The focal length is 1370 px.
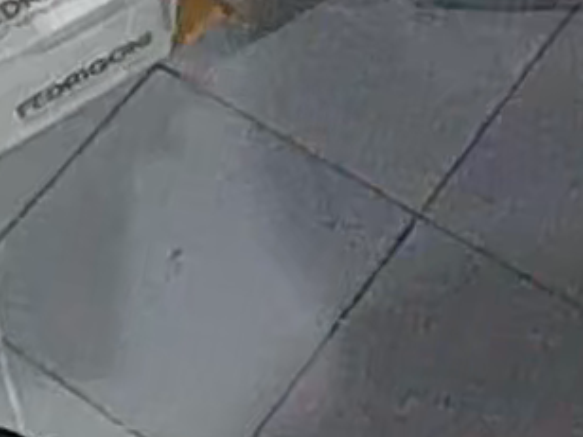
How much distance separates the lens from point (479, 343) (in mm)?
1608

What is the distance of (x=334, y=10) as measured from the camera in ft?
5.64

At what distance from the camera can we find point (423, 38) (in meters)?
1.74

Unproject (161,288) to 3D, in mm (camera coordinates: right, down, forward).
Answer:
(-156, 84, 1677)

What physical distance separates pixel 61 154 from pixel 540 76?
2.016 feet

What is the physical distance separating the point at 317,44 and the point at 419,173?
211 millimetres

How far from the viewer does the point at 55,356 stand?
1.60 m

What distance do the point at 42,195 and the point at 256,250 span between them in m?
0.27

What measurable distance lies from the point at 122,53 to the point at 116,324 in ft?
1.08

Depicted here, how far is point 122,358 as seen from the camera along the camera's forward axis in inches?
63.95

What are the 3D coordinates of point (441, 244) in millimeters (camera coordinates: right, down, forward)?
(183, 32, 1670)

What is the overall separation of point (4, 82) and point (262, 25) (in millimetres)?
323

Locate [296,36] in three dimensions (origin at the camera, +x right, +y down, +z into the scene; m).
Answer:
(0.006, -0.230, 1.729)

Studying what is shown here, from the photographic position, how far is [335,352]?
1.57m

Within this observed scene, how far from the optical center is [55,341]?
1613mm

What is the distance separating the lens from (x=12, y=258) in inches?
64.52

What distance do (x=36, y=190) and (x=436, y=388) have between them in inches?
20.96

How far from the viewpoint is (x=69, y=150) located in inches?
66.32
